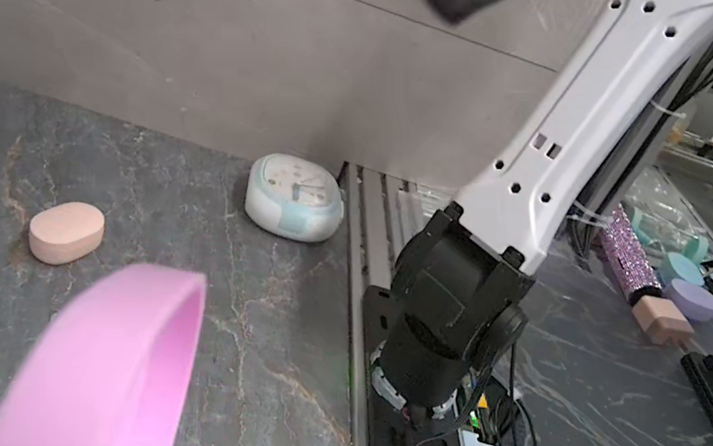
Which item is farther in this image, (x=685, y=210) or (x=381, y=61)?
(x=685, y=210)

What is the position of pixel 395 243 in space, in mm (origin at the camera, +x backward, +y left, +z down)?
(-646, -37, 20)

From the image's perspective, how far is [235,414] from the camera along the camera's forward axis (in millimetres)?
413

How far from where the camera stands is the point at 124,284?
0.071m

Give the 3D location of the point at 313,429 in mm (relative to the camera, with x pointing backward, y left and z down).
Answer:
(-429, 33, 138)

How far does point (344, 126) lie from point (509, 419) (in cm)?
36.0

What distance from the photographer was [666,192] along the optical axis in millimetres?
991

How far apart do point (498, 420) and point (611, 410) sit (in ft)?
0.427

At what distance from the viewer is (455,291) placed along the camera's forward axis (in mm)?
387

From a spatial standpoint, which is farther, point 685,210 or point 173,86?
point 685,210

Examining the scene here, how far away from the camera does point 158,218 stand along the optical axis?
0.538 meters

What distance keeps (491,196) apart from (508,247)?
32mm

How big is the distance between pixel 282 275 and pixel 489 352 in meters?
0.209

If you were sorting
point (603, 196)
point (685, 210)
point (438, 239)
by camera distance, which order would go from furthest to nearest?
point (685, 210) > point (603, 196) > point (438, 239)

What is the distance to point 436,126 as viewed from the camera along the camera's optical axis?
721 mm

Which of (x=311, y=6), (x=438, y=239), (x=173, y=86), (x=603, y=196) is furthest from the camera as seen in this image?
(x=603, y=196)

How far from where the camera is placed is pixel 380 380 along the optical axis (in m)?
0.465

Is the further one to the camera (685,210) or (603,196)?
(685,210)

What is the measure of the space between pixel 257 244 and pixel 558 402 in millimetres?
301

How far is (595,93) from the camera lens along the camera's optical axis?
377 mm

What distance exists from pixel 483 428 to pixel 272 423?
0.583ft

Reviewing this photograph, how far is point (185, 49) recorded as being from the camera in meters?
0.660

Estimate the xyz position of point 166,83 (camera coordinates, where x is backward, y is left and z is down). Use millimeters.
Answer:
(-681, 222, -151)
